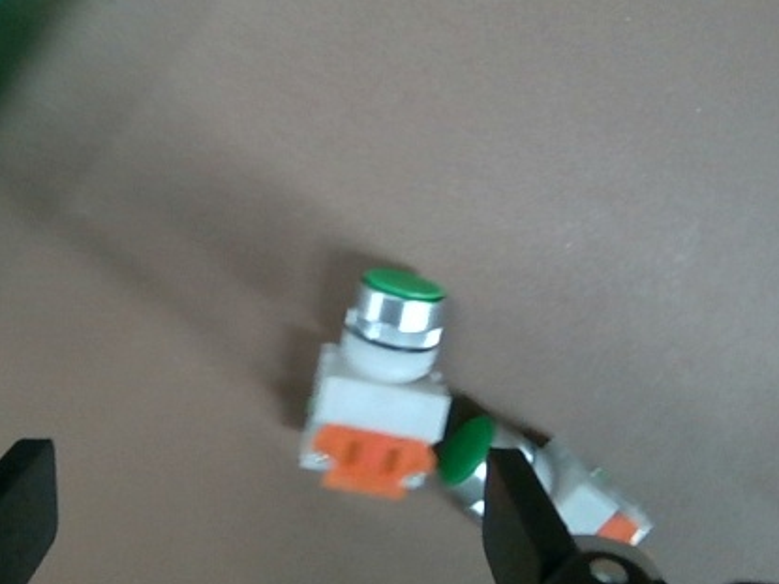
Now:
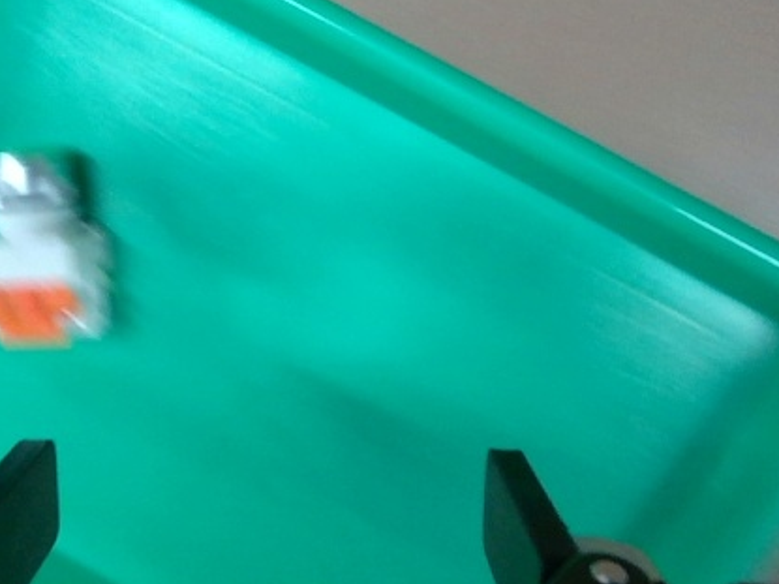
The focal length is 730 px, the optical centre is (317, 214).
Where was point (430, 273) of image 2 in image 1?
out of view
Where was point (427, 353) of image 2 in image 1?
out of view
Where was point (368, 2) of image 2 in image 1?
out of view
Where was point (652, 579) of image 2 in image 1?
on the gripper
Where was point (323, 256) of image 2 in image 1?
out of view
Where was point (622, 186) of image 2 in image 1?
out of view
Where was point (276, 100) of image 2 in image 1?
out of view
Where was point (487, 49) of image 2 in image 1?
out of view
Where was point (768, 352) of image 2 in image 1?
out of view
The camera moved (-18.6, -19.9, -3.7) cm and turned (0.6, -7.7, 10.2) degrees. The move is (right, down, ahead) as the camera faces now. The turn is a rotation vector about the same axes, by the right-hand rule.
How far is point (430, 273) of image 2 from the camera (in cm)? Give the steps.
In image 1: out of view, so can't triangulate
Depth ≈ 24.9 cm
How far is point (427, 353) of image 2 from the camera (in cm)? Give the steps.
In image 1: out of view, so can't triangulate
Depth ≈ 25.4 cm
